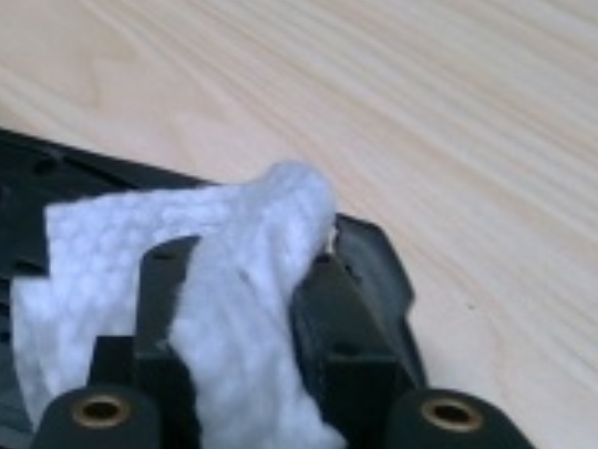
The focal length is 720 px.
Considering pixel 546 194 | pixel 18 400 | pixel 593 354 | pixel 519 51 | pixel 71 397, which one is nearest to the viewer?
pixel 71 397

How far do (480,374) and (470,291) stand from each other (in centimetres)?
2.1

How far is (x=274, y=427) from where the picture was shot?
74 mm

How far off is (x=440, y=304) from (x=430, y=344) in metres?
0.011

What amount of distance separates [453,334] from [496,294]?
15 millimetres

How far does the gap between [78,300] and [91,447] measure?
3.4 centimetres

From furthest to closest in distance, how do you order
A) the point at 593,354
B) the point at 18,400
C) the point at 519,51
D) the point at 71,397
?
the point at 519,51 → the point at 593,354 → the point at 18,400 → the point at 71,397

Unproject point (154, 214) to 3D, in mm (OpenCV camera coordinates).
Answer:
(-20, -1, 97)

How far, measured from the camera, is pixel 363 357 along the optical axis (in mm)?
74

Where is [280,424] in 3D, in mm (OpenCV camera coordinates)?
(-2, 20, 74)

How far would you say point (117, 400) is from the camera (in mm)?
68

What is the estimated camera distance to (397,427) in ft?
0.228

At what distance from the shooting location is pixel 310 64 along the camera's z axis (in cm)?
21.9

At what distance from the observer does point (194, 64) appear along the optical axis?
0.711 feet

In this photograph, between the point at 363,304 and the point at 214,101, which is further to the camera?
the point at 214,101

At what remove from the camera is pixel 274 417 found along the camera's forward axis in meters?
0.074

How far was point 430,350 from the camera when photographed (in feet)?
0.526

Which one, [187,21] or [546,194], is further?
[187,21]

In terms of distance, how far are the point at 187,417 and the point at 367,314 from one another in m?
0.023

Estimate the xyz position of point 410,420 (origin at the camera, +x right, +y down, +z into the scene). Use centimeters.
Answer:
(1.0, 1.8, 7.0)

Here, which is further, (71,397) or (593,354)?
(593,354)

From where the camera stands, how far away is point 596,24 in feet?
0.782

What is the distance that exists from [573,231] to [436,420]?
0.412ft
